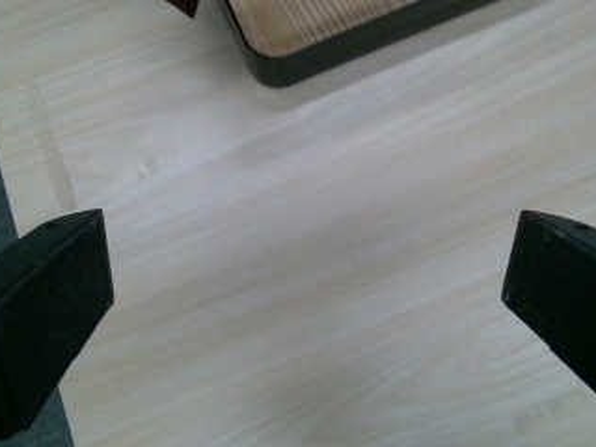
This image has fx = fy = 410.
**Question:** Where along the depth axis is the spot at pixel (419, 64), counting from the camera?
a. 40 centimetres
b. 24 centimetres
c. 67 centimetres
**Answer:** b

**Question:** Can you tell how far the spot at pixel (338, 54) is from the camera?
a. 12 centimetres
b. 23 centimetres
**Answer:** b

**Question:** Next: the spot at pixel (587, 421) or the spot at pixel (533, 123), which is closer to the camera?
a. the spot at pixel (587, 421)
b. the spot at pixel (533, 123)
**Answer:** a

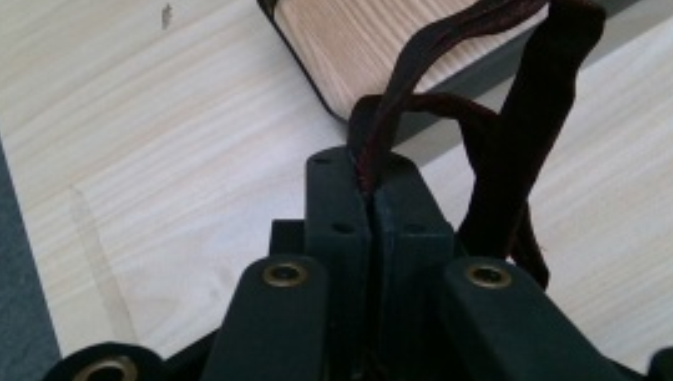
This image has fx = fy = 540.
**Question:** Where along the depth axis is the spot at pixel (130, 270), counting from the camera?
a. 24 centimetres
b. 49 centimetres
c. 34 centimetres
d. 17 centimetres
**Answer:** a

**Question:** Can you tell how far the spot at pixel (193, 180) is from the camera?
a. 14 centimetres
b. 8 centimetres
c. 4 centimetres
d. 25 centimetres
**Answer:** d

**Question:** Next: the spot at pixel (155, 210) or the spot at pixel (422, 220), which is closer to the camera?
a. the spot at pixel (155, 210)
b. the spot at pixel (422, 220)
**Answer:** b

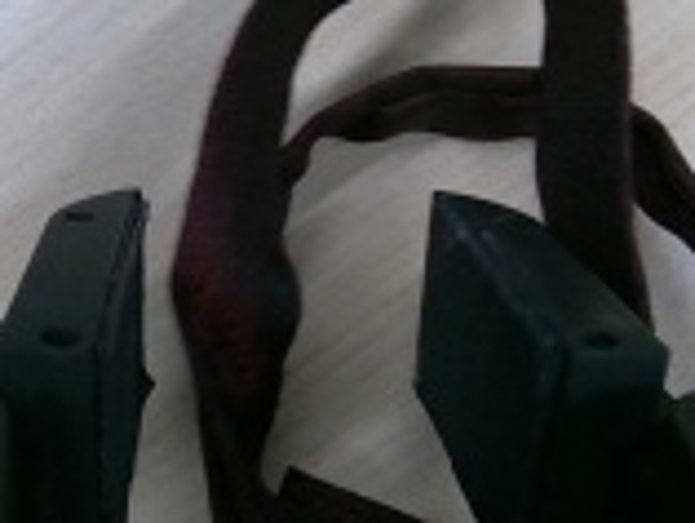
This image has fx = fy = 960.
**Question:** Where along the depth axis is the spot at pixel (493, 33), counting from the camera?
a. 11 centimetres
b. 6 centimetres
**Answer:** a

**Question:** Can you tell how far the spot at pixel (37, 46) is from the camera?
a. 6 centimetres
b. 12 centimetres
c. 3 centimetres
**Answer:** b

